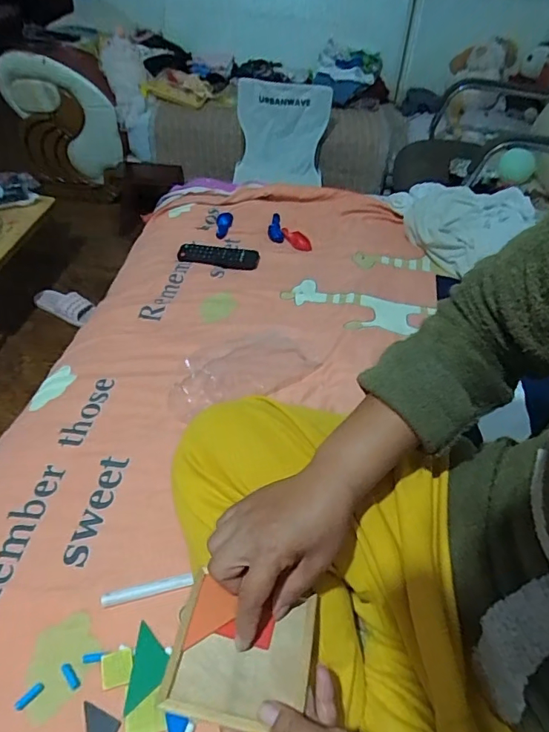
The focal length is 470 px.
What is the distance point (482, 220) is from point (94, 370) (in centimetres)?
85.3

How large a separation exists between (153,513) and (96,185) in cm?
198.2

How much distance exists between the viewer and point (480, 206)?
3.450 ft

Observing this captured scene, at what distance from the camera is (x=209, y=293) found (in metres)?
0.942

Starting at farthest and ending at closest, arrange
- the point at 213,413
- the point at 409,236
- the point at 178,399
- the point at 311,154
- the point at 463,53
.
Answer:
the point at 463,53, the point at 311,154, the point at 409,236, the point at 178,399, the point at 213,413

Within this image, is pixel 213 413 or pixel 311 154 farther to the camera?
pixel 311 154

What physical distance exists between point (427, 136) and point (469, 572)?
1.727 metres

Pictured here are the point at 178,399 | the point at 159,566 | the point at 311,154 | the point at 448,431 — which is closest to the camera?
the point at 448,431

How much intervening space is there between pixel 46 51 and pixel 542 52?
6.696ft

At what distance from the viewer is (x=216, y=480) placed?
0.442 metres

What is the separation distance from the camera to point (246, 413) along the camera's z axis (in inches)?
19.25

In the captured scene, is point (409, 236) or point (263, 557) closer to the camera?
point (263, 557)

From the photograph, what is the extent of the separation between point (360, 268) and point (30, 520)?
2.492 feet

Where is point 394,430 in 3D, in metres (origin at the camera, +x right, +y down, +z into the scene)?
(0.102, 0.055, 0.401)

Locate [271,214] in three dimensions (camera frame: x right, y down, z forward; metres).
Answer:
(-0.008, -0.366, 1.137)

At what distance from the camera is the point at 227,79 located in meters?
2.014

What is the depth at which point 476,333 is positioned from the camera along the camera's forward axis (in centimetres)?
40.6

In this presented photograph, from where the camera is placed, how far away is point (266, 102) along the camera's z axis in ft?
5.482

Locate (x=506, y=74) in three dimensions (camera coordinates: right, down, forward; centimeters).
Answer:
(99.8, -125.4, 202.9)

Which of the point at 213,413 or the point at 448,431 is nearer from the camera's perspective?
the point at 448,431

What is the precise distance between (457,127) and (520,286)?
1.884 meters

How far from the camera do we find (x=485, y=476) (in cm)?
45.6

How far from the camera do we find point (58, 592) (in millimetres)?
535
